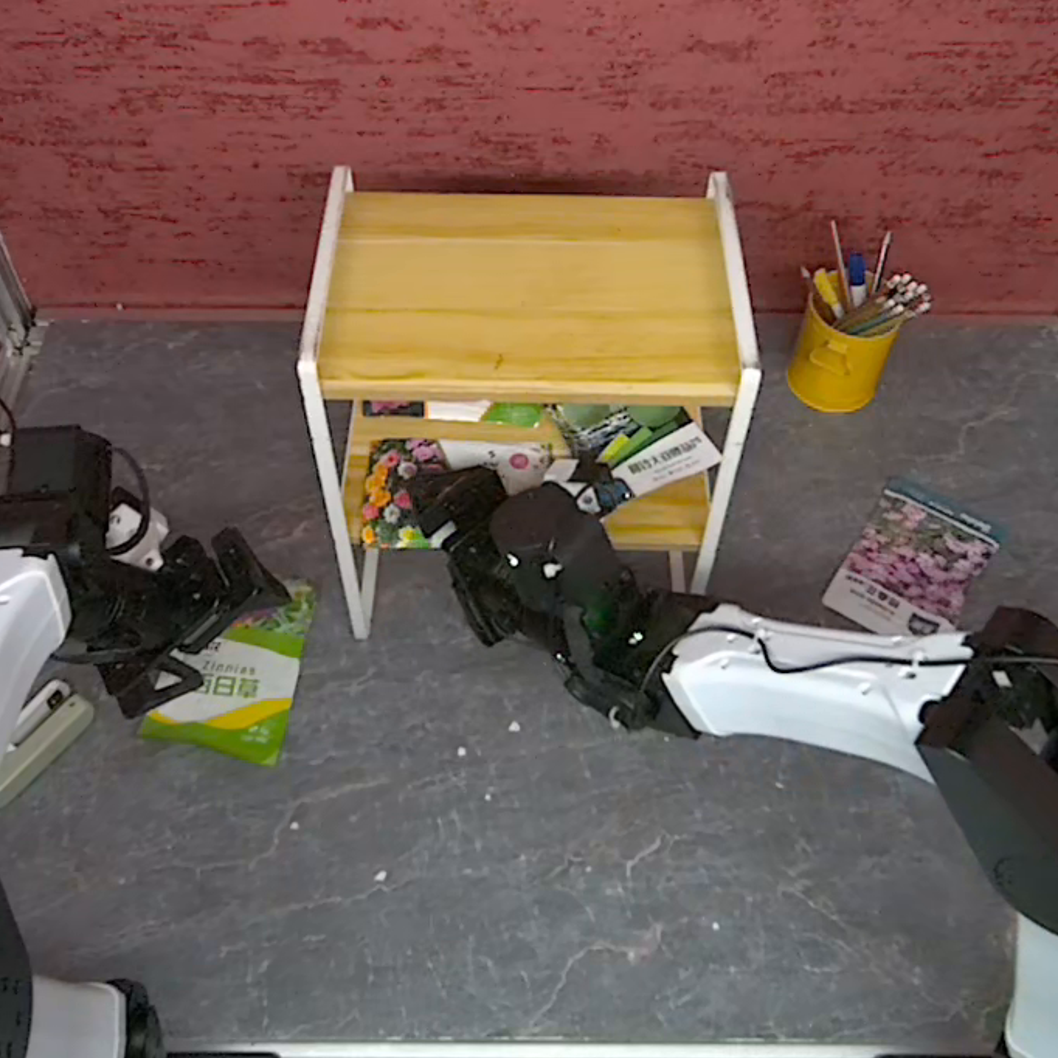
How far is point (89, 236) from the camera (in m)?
1.19
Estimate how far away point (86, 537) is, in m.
0.65
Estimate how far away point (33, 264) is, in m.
1.22
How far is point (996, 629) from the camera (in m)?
0.53
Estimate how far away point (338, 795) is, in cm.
89.9
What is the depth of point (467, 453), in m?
0.91
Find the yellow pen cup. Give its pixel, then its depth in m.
(843, 356), 1.088 m
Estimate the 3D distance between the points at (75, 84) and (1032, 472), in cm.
99.6
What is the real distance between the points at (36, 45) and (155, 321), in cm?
31.6
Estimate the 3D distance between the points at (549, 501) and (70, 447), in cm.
30.1
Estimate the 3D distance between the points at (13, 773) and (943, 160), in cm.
100.5
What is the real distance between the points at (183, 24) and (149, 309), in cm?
35.8
